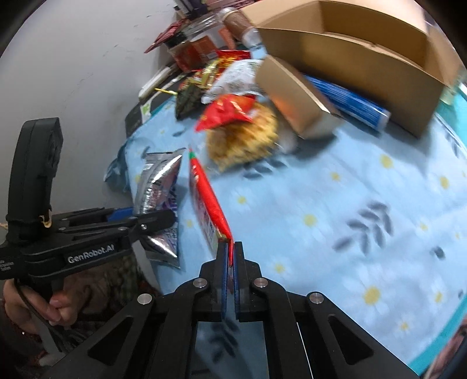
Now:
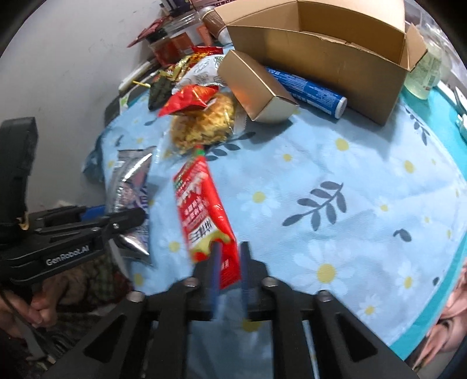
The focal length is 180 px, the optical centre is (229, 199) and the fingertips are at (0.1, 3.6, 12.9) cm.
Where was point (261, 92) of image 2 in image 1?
[308, 105]
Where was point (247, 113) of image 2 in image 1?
[292, 127]
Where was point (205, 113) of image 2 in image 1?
[245, 126]
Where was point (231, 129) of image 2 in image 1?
[277, 144]
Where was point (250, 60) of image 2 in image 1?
[290, 68]
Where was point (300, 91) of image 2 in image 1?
[342, 102]
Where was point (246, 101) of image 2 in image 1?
[291, 114]
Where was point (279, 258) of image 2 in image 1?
[329, 283]
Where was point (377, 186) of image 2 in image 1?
[418, 205]
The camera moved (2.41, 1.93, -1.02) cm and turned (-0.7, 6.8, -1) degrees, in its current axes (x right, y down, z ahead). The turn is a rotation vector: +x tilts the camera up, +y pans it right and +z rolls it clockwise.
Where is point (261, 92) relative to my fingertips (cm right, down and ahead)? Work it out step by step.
Same point in image 1: (308, 105)
Lens distortion: too large to triangulate
Depth ≈ 14.1 cm
Right of the camera ≈ 2.9 cm
Down from the camera ≈ -9.7 cm
From the fingertips = (right, down, depth) − fingertips = (2.9, -9.7, 14.1) − (0.1, 3.6, 12.9) = (2.8, -13.3, 1.2) cm
Between the fingers? no
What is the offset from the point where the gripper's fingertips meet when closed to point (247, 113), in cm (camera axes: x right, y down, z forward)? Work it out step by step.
Same point in image 1: (292, 127)
Lens distortion: too large to triangulate
Depth ≈ 16.1 cm
Right of the camera ≈ 1.7 cm
Down from the camera ≈ -8.4 cm
From the fingertips = (right, down, depth) − fingertips = (1.7, -8.4, 16.1) − (0.1, 3.6, 12.9) = (1.6, -12.0, 3.2) cm
Between the fingers? no
